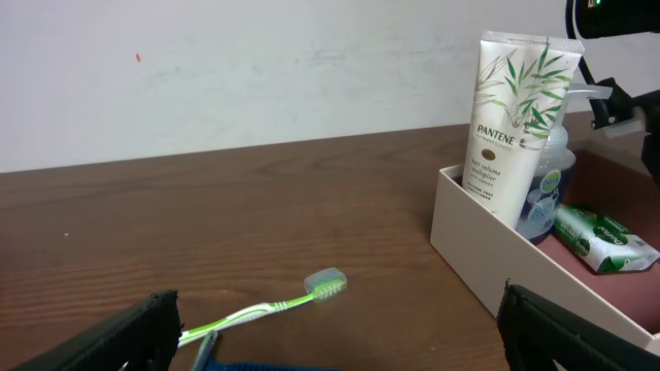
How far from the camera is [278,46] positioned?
0.527 m

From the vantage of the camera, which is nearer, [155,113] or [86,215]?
[86,215]

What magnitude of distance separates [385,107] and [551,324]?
0.570m

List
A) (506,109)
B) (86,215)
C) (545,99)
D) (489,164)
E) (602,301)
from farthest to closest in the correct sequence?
(86,215) → (489,164) → (506,109) → (545,99) → (602,301)

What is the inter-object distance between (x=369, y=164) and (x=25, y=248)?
1.503 ft

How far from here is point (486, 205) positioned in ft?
0.918

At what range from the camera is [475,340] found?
0.265 metres

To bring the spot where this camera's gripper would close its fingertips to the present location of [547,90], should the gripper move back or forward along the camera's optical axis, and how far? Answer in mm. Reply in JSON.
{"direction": "forward", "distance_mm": 125}

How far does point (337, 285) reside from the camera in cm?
31.4

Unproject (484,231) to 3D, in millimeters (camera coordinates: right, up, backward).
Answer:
(121, -36, -267)

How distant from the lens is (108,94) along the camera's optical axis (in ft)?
1.727

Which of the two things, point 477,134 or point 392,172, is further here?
point 392,172

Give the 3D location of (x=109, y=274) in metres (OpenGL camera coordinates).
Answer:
(-0.234, -0.093, -0.349)

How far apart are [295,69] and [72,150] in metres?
0.404

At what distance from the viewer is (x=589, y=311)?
0.187 meters

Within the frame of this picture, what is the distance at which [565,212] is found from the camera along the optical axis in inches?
13.57

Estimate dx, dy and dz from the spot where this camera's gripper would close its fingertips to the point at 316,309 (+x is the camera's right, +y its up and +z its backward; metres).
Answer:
(-0.013, -0.077, -0.204)

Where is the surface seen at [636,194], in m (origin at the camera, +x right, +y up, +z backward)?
(0.289, -0.008, -0.314)

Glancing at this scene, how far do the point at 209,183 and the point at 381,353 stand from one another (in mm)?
353

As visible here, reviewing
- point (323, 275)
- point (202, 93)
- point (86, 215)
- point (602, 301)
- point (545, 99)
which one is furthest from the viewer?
point (202, 93)

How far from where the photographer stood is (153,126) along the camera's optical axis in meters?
0.563

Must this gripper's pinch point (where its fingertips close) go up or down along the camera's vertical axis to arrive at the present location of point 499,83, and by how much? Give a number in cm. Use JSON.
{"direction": "up", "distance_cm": 10.9}

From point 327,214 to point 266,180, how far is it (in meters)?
0.129

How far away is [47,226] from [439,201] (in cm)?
48.5

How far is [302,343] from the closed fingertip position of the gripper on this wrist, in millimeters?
201

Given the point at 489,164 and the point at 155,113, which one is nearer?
the point at 489,164

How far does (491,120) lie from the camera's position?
257mm
